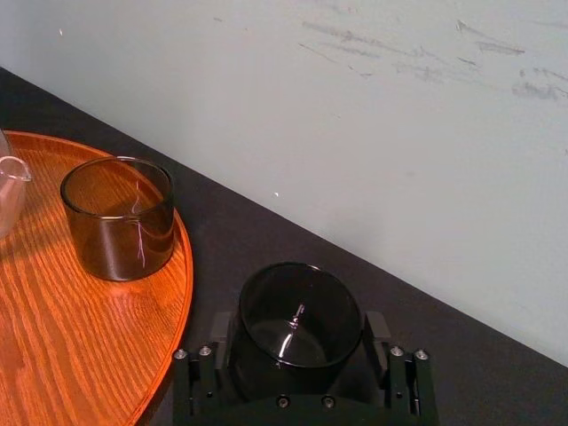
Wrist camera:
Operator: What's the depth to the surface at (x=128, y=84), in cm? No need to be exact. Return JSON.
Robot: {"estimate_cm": 38}
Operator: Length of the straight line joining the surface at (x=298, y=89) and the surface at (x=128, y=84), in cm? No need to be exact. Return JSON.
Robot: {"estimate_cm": 21}
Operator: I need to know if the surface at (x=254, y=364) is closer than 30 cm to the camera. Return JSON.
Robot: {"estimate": true}
